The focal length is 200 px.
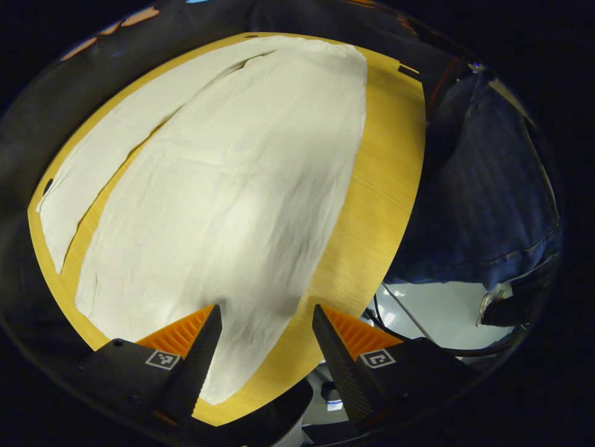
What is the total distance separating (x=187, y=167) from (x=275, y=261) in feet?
0.459

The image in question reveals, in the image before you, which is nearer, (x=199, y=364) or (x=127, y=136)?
(x=199, y=364)

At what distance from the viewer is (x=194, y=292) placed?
0.149 metres

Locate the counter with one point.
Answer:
(384, 186)

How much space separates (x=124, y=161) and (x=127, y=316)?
224 mm

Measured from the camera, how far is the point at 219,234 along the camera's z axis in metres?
0.163

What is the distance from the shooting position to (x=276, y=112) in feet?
0.635

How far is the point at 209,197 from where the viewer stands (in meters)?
0.169

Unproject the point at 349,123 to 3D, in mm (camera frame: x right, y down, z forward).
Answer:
(64, -128, 195)

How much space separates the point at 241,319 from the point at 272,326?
0.028 meters

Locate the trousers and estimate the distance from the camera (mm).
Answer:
(229,205), 169 mm

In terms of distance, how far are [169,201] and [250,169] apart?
0.089 metres

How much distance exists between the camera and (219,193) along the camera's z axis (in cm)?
17.1

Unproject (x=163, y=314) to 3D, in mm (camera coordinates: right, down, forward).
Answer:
(-126, 102, 141)

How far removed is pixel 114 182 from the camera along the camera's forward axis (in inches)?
6.58

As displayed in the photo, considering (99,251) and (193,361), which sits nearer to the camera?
(193,361)

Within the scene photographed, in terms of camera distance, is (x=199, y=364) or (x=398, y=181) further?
(x=398, y=181)

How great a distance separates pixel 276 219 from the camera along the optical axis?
168mm

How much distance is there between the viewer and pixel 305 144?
0.607 ft
